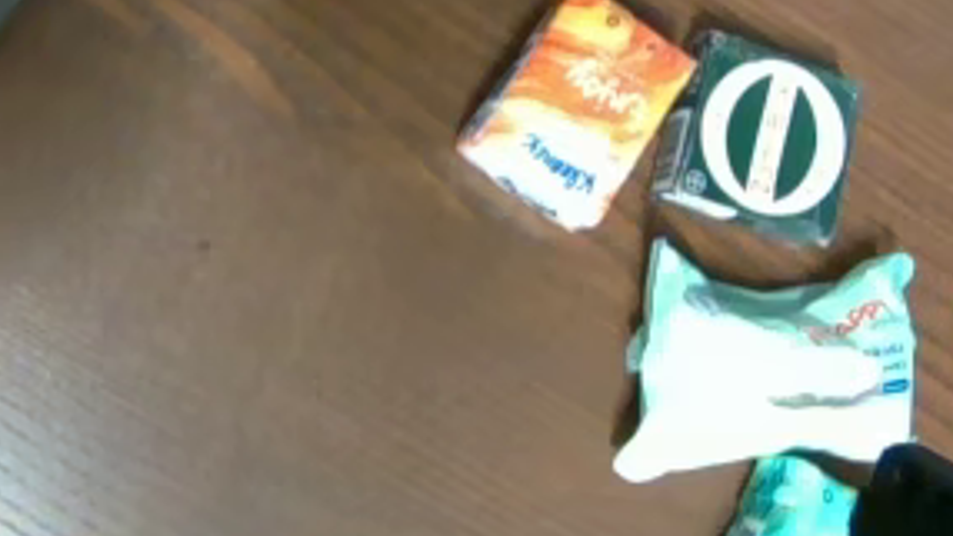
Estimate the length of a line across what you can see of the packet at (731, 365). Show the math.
Real size: about 9.8 cm
Endpoints: (630, 360), (909, 375)
Size in the image = sqrt((909 - 630)^2 + (375 - 360)^2) = 279 px
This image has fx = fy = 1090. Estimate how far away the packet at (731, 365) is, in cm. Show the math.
Distance = focal length * real size / size in the image = 1090 * 9.8 / 279 = 38.3 cm
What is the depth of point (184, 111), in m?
0.378
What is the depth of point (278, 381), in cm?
37.2
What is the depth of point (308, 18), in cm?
38.9
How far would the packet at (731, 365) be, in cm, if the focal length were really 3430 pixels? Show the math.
Distance = focal length * real size / size in the image = 3430 * 9.8 / 279 = 120.5 cm
